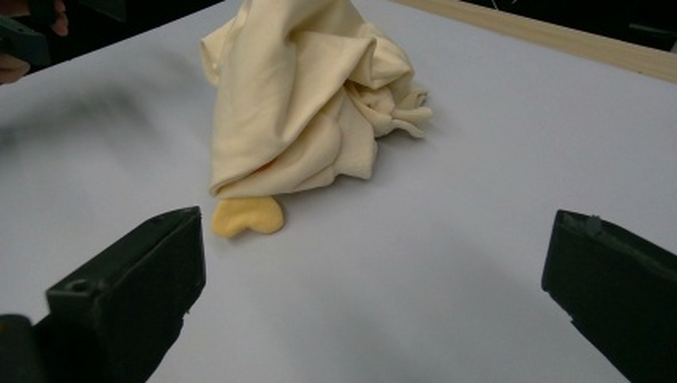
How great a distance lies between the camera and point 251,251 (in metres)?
0.231

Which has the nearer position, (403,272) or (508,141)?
(403,272)

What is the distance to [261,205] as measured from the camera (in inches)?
9.12

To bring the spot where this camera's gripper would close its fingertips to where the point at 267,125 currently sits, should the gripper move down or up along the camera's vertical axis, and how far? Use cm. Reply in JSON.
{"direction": "up", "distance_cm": 4.7}

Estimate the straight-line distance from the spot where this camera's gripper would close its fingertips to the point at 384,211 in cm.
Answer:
13.0

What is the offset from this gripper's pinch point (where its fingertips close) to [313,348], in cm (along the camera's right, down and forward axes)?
(-2.2, 7.7, 7.1)

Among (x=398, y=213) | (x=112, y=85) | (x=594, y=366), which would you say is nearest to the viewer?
(x=594, y=366)

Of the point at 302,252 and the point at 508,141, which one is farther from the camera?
the point at 508,141

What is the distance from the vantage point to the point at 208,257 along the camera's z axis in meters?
0.231

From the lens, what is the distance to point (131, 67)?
0.438 metres

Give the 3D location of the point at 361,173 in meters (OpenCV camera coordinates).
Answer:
(0.017, -0.013, 0.246)

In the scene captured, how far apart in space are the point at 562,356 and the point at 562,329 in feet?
0.046

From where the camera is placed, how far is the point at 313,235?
23.3 cm

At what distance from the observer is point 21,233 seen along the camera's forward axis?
0.269 m

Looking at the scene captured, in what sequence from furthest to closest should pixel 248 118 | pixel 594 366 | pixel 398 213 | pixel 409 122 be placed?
pixel 409 122 > pixel 398 213 > pixel 248 118 > pixel 594 366

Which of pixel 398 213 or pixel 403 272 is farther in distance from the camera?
pixel 398 213

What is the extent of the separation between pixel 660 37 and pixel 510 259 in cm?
180.6

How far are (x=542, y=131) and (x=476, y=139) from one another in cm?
5.1

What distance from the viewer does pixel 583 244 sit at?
7.5 centimetres

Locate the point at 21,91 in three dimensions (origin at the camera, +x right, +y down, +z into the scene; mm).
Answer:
(-401, -126, 437)

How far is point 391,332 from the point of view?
7.25 inches

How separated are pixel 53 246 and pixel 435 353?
277 millimetres

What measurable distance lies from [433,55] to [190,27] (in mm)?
355

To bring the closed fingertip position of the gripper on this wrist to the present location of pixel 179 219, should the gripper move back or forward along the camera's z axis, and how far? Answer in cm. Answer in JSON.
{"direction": "back", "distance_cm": 3.5}

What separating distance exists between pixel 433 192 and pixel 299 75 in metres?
0.122

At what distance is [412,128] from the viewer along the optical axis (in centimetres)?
26.6

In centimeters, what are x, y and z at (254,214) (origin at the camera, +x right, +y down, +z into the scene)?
(-5.5, 1.6, 23.1)
